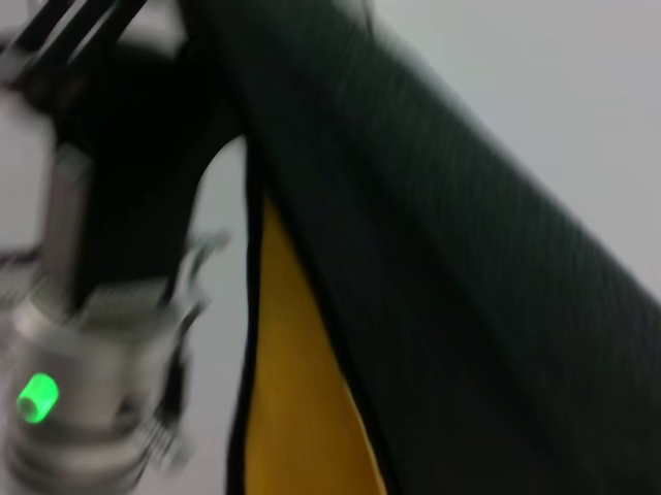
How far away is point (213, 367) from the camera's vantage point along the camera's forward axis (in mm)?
639

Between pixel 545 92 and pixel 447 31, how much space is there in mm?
147

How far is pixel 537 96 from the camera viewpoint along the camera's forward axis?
0.549 m

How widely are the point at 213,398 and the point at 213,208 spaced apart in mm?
196

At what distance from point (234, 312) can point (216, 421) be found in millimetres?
110

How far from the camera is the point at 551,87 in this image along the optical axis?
0.534 meters

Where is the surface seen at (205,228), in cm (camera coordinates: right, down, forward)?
(-13.7, -2.1, 64.7)

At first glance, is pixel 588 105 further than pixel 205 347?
No

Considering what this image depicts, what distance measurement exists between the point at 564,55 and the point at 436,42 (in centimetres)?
17.1

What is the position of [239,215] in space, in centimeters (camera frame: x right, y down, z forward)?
(-10.4, -3.6, 66.1)

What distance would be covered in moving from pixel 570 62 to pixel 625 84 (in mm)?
57

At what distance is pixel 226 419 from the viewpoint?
63.2cm

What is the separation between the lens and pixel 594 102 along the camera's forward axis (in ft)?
1.633

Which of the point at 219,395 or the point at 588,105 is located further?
the point at 219,395

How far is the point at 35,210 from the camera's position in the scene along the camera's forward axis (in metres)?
0.615

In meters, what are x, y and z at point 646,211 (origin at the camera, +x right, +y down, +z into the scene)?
(0.231, -0.028, 0.473)

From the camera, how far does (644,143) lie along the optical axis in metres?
0.464

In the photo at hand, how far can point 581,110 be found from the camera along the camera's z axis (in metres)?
0.510

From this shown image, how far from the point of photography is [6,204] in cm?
60.6

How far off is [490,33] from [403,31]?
0.138m
